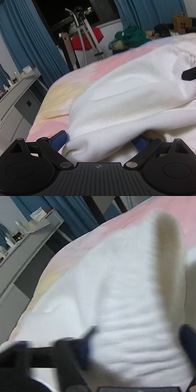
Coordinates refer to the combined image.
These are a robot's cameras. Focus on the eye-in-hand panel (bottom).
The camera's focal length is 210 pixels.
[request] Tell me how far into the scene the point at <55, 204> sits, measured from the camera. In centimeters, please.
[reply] about 201.6 cm
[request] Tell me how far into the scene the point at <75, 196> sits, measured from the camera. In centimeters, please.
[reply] about 188.1 cm
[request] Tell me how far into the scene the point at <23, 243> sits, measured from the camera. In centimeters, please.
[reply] about 160.0 cm
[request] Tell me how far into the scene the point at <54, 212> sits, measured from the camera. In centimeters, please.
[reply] about 196.7 cm
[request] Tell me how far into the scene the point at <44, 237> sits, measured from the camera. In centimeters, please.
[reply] about 178.9 cm
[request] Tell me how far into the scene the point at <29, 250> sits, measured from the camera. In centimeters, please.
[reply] about 163.8 cm
